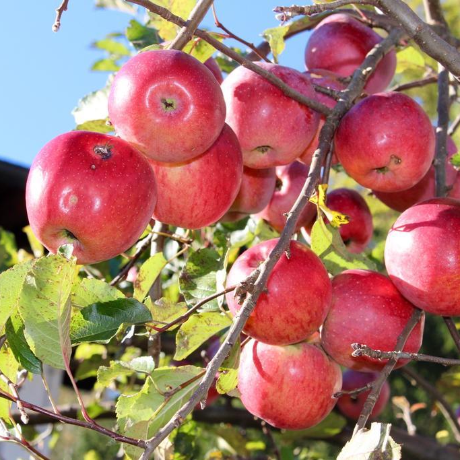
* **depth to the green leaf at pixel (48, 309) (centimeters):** 56
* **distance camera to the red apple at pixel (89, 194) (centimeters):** 59
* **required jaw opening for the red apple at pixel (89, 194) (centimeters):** 7
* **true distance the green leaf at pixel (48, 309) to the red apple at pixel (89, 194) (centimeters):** 7
